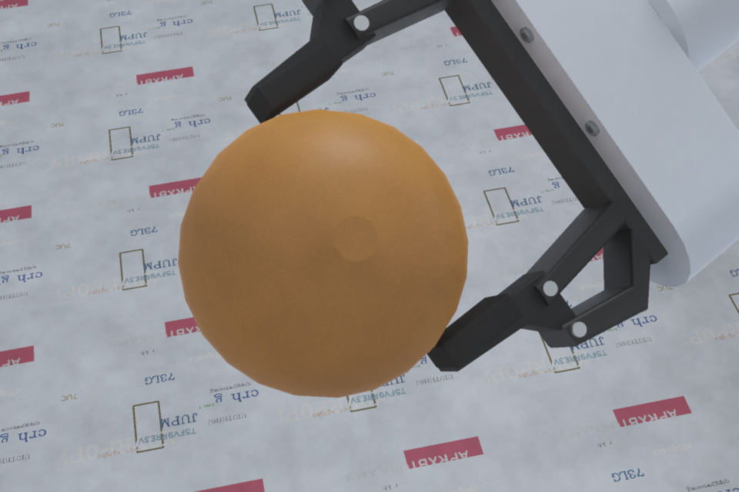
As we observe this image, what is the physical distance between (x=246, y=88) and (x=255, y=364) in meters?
1.477

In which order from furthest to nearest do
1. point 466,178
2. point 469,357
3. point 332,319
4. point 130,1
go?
point 130,1
point 466,178
point 469,357
point 332,319

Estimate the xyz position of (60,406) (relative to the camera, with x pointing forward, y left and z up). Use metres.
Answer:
(1.366, 0.366, -0.190)

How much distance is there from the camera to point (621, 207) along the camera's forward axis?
1.151 feet

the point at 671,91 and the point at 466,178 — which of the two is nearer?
the point at 671,91

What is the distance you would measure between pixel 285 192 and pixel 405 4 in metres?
0.078

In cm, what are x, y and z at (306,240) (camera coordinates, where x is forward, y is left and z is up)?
(29.2, 1.6, 0.1)

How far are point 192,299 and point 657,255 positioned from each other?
142 millimetres

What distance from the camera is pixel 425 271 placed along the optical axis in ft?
0.991

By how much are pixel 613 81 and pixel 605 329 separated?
0.243ft

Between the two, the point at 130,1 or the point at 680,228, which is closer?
the point at 680,228

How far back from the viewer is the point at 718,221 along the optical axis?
0.347 meters

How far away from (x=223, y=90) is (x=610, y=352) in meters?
0.721

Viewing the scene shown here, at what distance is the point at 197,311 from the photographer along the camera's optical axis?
313 mm

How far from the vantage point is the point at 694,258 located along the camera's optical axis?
1.139 ft

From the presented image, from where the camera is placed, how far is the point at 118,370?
1400mm

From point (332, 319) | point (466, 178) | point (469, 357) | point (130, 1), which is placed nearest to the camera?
point (332, 319)

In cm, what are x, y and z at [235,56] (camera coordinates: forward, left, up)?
(180.3, 20.9, 29.7)

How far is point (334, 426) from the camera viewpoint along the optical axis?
133.7 centimetres

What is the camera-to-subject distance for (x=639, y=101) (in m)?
0.343

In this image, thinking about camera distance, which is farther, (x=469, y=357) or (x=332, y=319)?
(x=469, y=357)

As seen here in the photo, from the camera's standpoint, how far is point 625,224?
35.2cm

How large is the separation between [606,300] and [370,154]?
9.2cm
